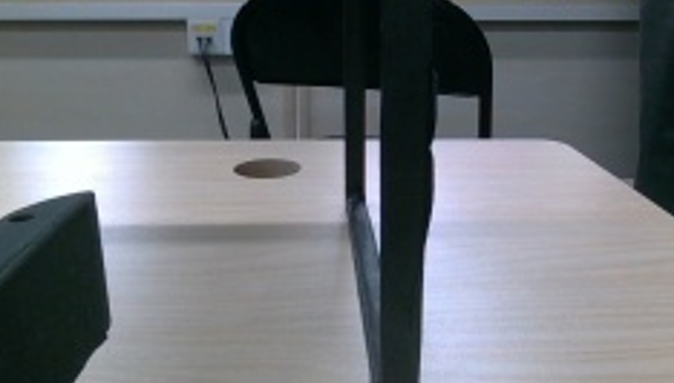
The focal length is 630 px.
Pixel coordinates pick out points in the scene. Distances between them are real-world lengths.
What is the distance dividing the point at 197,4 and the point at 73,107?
42.1 centimetres

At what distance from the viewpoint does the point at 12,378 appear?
0.227 ft

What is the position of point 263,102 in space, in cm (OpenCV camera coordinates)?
(-18.7, -22.7, 159.0)

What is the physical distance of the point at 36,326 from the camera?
0.07m

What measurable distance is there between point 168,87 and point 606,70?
1099 mm

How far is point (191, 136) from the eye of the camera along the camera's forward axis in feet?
5.34

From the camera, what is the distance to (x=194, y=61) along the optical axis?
5.138ft

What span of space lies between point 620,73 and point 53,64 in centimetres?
141.6

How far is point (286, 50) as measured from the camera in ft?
3.40

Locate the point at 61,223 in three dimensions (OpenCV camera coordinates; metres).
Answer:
(-0.035, 0.004, 0.081)

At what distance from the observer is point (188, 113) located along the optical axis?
1608 mm

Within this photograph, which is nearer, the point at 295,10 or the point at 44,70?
the point at 295,10

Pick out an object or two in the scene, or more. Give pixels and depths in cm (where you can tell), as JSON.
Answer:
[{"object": "shelf", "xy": [390, 188]}, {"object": "black chair", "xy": [306, 47], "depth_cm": 102.0}, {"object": "bare worktop", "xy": [162, 263]}]

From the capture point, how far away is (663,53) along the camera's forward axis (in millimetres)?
1257

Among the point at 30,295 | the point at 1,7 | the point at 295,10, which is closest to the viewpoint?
the point at 30,295

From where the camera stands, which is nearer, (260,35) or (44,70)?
(260,35)

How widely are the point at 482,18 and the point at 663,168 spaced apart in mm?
549

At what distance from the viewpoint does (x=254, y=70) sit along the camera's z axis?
108.2cm
